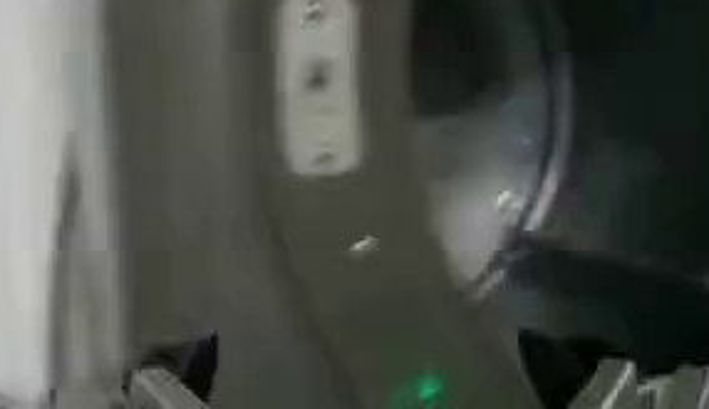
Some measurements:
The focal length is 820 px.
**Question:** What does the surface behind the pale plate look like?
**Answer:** A plain grey-brown surface

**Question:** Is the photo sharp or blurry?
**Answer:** The photo is quite blurry, with little fine detail visible.

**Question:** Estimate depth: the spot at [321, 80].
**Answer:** 36.7cm

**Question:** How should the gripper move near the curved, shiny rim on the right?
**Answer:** Slowly, without knocking or scraping it

